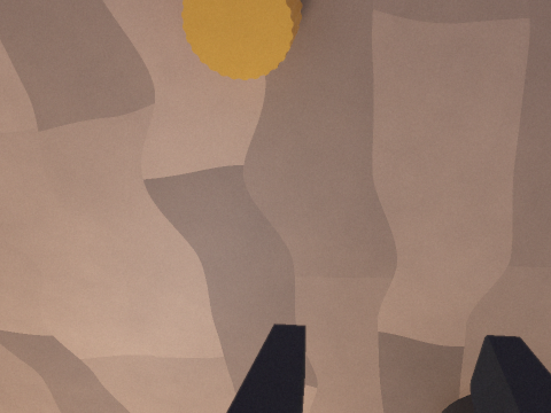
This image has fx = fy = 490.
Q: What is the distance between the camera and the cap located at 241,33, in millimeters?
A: 166 mm
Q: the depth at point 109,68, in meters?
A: 0.209 m
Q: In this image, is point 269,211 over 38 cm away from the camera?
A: No
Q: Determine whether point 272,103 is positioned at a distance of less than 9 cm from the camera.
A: No
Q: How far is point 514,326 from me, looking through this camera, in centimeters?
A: 25.7 cm
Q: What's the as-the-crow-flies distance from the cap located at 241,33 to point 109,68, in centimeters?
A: 7.2 cm
